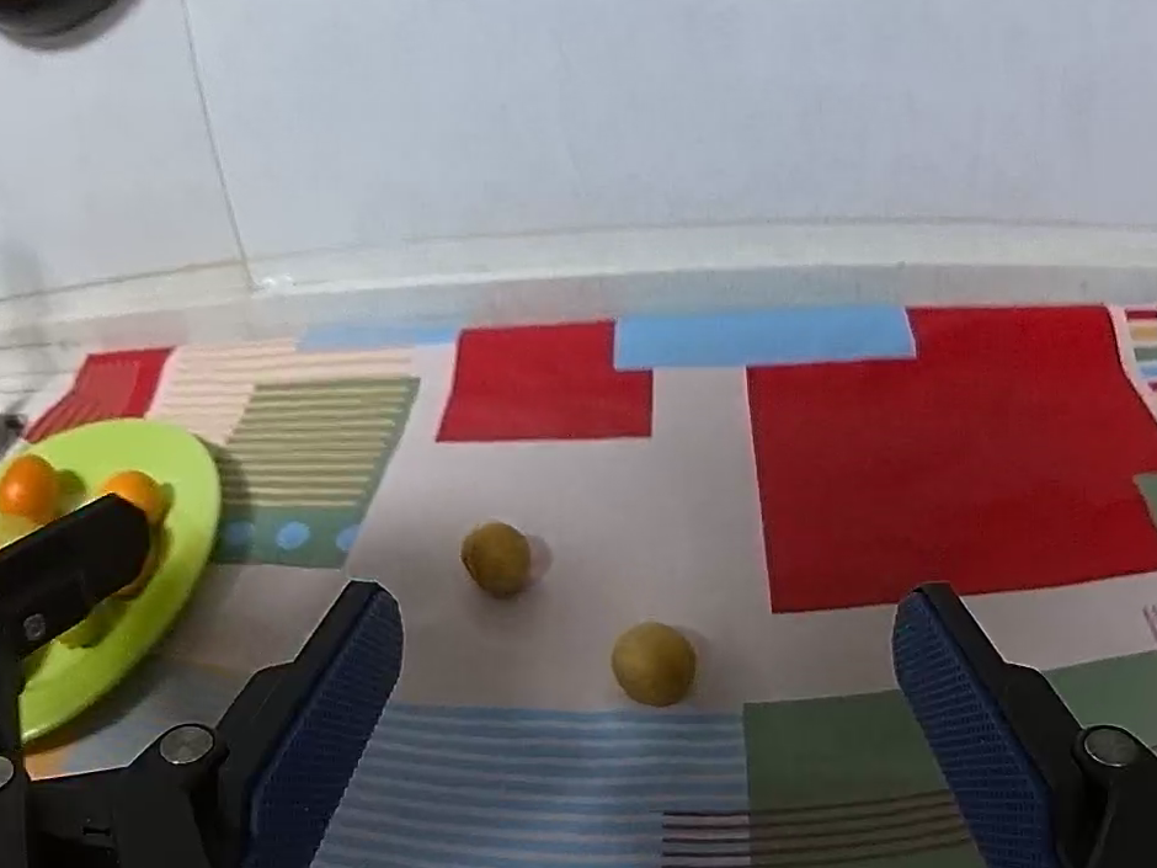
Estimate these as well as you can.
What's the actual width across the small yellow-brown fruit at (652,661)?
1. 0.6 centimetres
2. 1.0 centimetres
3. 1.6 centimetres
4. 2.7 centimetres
4.
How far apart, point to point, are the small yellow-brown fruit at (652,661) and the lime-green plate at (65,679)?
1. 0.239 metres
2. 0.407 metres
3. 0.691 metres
1.
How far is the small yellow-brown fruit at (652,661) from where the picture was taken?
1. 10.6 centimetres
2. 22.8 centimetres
2.
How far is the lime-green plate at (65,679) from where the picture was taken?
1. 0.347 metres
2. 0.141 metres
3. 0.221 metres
3.
